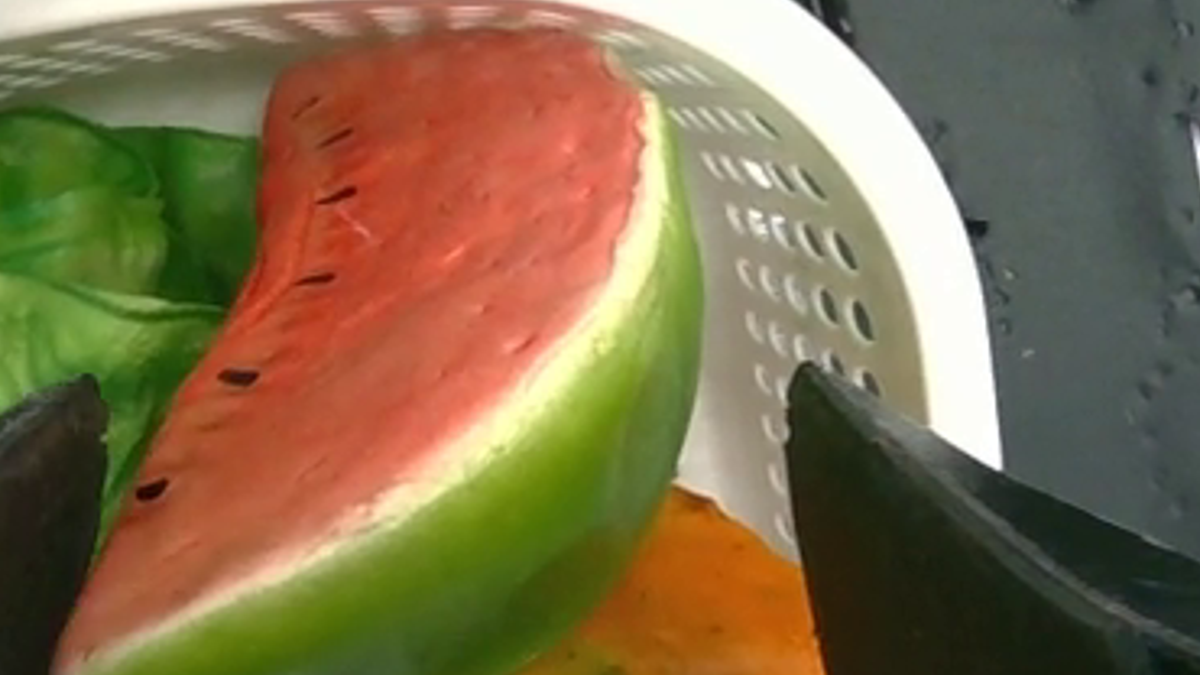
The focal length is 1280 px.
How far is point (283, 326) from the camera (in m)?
0.158
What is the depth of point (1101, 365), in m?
0.266
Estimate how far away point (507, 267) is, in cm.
14.2
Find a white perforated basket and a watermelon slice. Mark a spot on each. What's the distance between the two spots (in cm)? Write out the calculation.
White perforated basket: at (838, 257), depth ≈ 19.2 cm
Watermelon slice: at (413, 462), depth ≈ 11.9 cm
Gap across the image ≈ 6.4 cm
Depth gap = 19.2 − 11.9 = 7.3 cm
Distance = √(gap across the image² + depth gap²) = √(6.4² + 7.3²) = 9.7 cm
